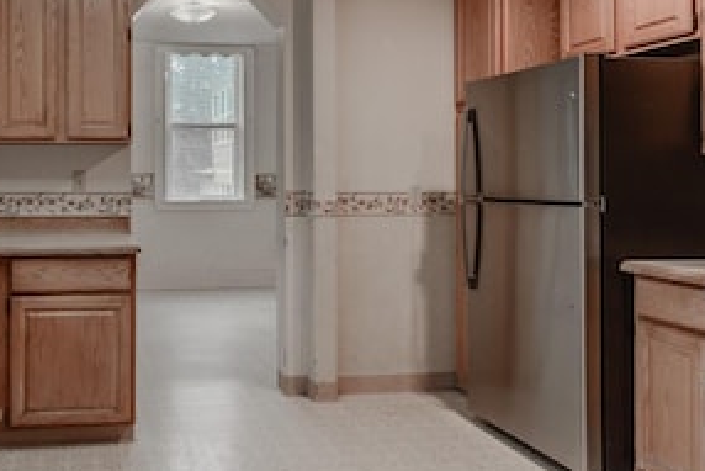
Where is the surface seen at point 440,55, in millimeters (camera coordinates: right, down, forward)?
(450, -998, 4308)

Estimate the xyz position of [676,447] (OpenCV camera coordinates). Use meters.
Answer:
(1.08, 0.72, 2.93)

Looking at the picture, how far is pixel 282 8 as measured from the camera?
4065 millimetres

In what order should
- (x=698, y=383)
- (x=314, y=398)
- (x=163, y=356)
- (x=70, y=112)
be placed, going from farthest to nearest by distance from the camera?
(x=163, y=356)
(x=314, y=398)
(x=70, y=112)
(x=698, y=383)

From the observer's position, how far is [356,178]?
13.7 ft

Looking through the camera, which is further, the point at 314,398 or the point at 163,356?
the point at 163,356

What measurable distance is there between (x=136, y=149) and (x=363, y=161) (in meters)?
3.82

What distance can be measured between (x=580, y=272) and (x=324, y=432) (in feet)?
4.35

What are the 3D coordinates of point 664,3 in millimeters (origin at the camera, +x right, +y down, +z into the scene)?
(1201, -931, 3289)

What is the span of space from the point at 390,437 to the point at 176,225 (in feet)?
14.9

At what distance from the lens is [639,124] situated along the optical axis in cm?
311

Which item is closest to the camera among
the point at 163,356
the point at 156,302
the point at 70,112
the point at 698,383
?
the point at 698,383

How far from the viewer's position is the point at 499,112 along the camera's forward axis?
3.57m

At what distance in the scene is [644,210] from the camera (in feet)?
10.3

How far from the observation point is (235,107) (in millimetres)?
7747

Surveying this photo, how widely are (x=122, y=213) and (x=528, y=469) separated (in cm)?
220

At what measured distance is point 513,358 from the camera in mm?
3522

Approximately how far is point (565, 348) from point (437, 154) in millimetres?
1481

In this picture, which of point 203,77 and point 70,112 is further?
point 203,77

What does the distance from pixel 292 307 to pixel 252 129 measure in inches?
157

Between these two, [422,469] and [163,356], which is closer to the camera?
[422,469]

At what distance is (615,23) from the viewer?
3571 mm

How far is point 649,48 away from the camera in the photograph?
135 inches
